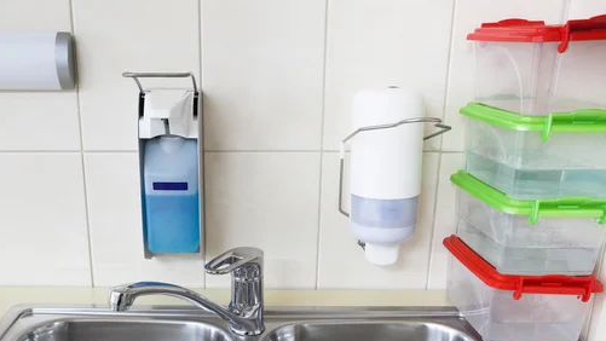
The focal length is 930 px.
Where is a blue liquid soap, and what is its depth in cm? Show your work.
Position in the image: (172, 195)
Edges: (169, 137), (173, 253)
Apparent span = sqrt((173 - 169)**2 + (253 - 137)**2) = 116 px
True span ~ 17.9 cm
Depth = focal length * true span / apparent span = 930 * 17.9 / 116 = 143.5 cm
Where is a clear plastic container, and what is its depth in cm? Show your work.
Position in the image: (518, 301)
Edges: (448, 279), (583, 323)
Apparent span = sqrt((583 - 448)**2 + (323 - 279)**2) = 142 px
True span ~ 21.1 cm
Depth = focal length * true span / apparent span = 930 * 21.1 / 142 = 138.2 cm
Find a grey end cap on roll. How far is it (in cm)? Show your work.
Position in the image: (65, 59)
Edges: (62, 32), (68, 88)
Apparent span = sqrt((68 - 62)**2 + (88 - 32)**2) = 56 px
True span ~ 8.8 cm
Depth = focal length * true span / apparent span = 930 * 8.8 / 56 = 146.1 cm
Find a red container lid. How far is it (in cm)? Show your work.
Position in the image: (521, 281)
Edges: (443, 243), (601, 292)
Apparent span = sqrt((601 - 443)**2 + (292 - 243)**2) = 165 px
True span ~ 23.8 cm
Depth = focal length * true span / apparent span = 930 * 23.8 / 165 = 134.1 cm
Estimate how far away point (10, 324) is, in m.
1.442
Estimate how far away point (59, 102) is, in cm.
147.4
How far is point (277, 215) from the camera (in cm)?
152.9
